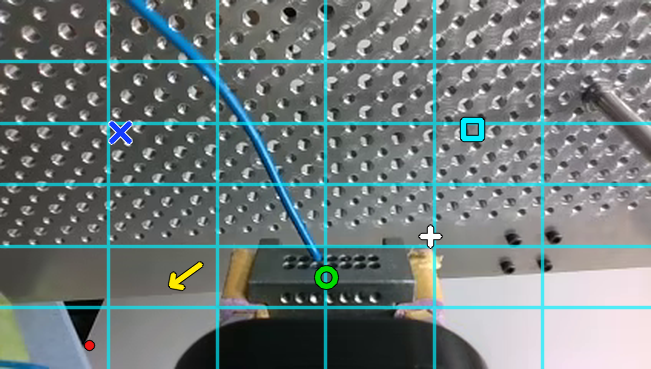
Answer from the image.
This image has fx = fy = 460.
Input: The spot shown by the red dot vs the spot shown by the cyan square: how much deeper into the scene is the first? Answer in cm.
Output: Roughly 59.8 cm farther from the camera.
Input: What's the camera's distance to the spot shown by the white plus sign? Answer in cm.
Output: 34.6 cm from the camera.
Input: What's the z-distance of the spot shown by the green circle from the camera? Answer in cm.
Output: Around 10.9 cm.
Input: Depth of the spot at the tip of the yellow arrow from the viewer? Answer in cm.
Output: It's roughly 37.6 cm from the lens.
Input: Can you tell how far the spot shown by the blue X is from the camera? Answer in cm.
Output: It's about 28.7 cm away.
